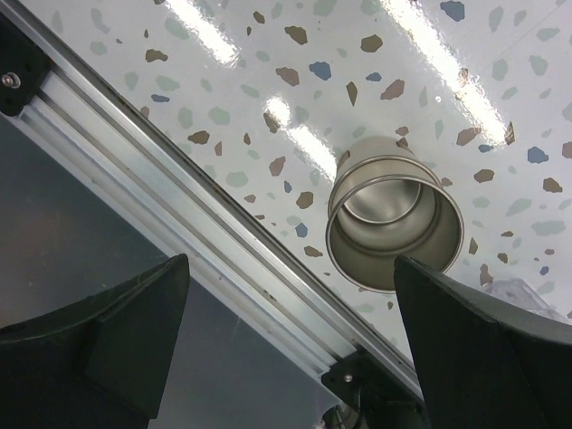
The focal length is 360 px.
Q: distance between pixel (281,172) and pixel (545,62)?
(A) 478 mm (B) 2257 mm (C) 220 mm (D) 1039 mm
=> C
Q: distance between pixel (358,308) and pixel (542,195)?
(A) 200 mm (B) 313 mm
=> A
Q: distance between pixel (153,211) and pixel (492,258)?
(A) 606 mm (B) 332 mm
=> B
